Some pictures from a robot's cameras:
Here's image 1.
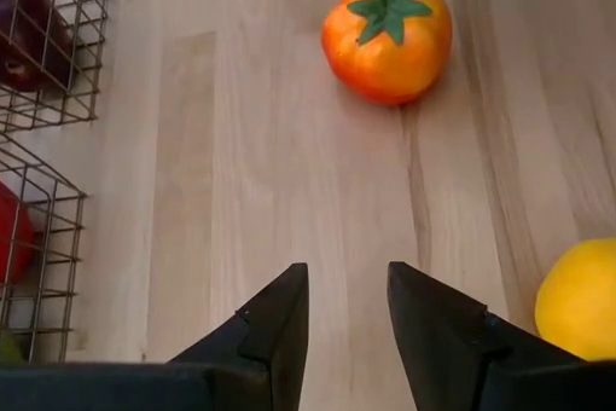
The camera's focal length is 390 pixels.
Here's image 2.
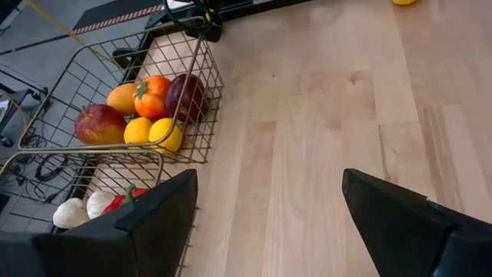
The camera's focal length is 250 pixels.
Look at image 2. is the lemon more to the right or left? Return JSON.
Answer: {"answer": "left"}
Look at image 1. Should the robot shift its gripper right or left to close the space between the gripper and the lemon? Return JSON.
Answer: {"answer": "right"}
